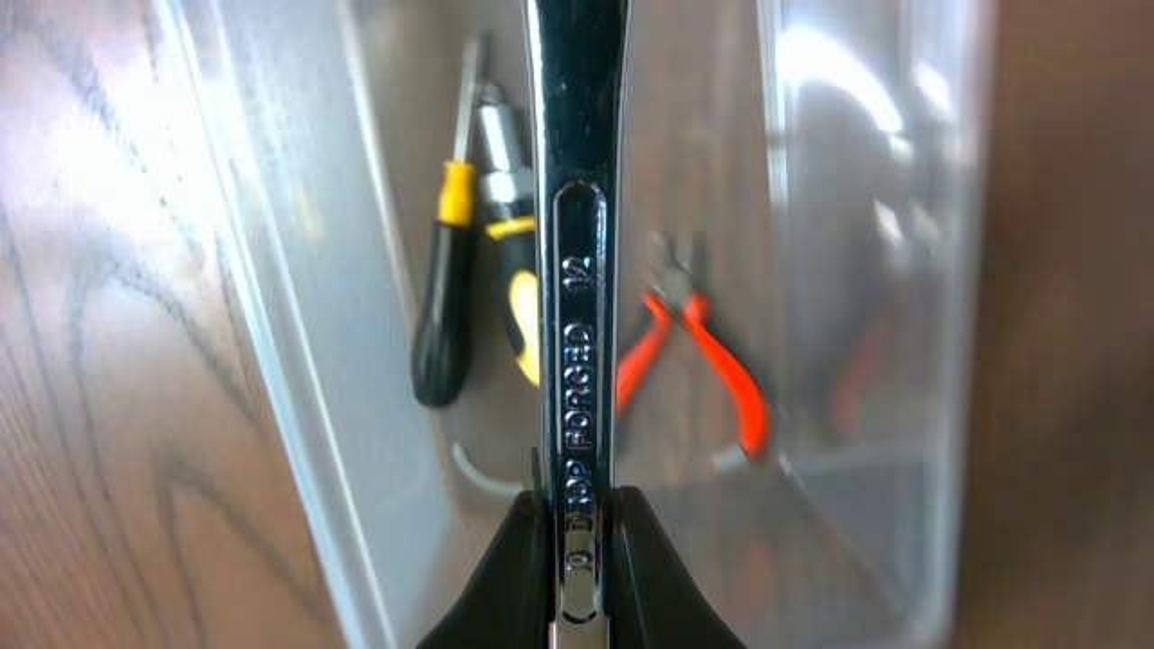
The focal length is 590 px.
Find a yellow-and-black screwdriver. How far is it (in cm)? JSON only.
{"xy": [507, 182], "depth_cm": 23.3}
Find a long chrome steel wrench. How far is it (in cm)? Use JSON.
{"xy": [574, 27], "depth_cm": 6.1}
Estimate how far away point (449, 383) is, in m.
0.24
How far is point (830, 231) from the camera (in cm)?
25.5
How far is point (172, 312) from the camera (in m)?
0.25
